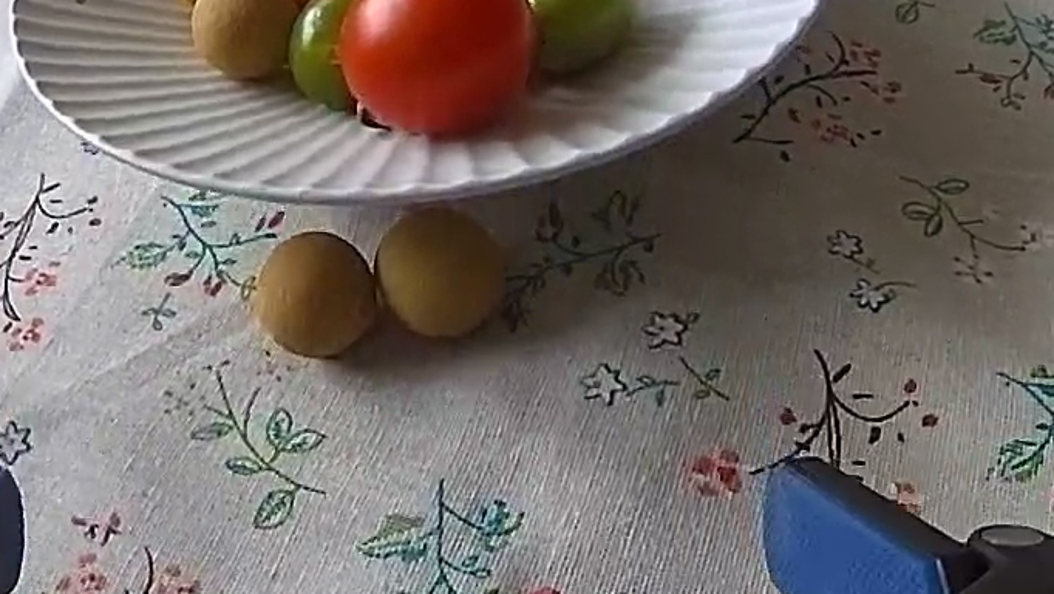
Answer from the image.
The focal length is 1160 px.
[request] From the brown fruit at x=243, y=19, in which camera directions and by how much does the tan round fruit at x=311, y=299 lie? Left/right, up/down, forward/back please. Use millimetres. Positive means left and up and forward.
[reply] (-19, -62, -39)
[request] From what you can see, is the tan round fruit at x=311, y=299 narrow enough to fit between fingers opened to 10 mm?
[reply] No.
